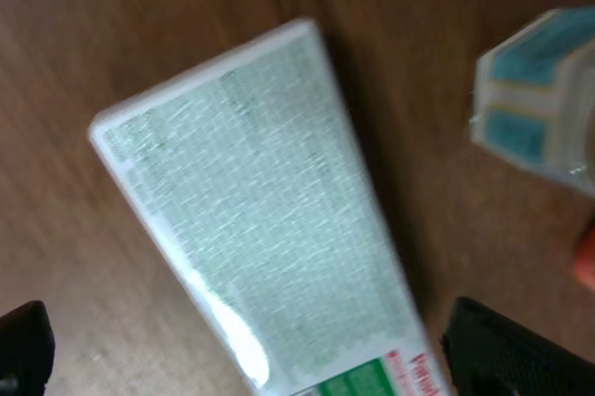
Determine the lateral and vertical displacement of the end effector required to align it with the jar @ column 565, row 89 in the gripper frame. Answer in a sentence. The sideways and vertical offset from the gripper's axis to the jar @ column 565, row 89 is 6.6 centimeters to the right and 5.1 centimeters up.
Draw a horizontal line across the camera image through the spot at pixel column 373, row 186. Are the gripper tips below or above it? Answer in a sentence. In the camera image, the gripper tips are below the spot at pixel column 373, row 186.
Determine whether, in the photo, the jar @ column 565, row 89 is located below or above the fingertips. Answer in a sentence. The jar @ column 565, row 89 appears above the fingertips in the photo.
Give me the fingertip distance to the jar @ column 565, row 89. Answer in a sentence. The jar @ column 565, row 89 sits 8.5 centimeters from the gripper's fingertips.
